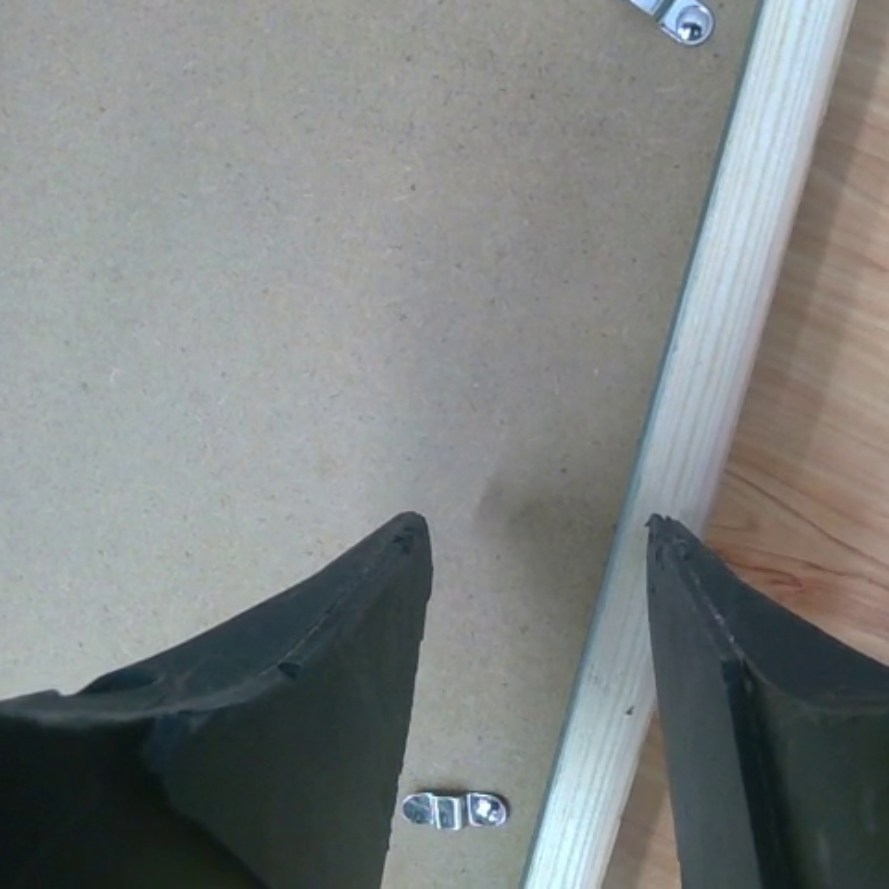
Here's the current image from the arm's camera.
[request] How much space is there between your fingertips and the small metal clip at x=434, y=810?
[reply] ~0.08 metres
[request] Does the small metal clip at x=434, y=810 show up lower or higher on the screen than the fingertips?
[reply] lower
